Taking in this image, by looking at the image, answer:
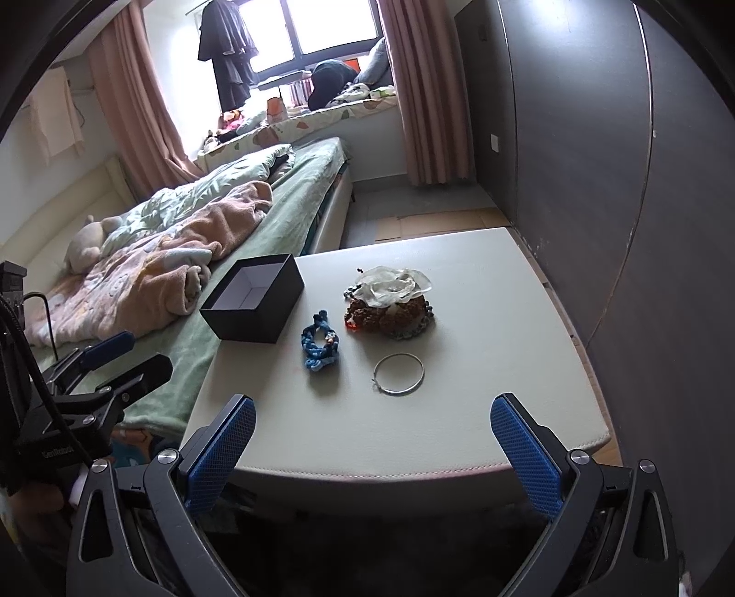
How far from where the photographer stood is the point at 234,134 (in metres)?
1.83

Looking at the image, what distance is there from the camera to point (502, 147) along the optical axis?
3.489 ft

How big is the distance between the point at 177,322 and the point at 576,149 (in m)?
1.04

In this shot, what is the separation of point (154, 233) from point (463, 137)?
5.682 feet

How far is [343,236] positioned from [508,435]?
56.86 inches

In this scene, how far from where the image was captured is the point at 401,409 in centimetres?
24.9

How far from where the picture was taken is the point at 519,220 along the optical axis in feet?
3.65

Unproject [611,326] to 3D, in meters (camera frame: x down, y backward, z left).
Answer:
(0.027, -0.541, -0.623)

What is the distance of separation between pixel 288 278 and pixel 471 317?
241mm

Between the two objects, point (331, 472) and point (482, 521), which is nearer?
point (331, 472)

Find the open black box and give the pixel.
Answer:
[252,299]

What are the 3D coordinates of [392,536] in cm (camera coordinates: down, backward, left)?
(46.7, -46.8, -4.4)

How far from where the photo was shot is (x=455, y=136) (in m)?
1.41

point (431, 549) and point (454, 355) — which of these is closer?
point (454, 355)

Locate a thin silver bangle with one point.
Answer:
[399, 373]

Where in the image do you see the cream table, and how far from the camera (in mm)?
(483,413), 225 mm

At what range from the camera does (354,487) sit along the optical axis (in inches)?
8.25

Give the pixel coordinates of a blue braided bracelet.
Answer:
[319,342]

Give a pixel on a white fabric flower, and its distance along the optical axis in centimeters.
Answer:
(395, 283), 32.7 centimeters

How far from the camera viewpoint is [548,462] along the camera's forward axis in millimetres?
62

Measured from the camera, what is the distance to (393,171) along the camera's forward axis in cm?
172.8

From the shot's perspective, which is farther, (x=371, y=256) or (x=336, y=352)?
(x=371, y=256)
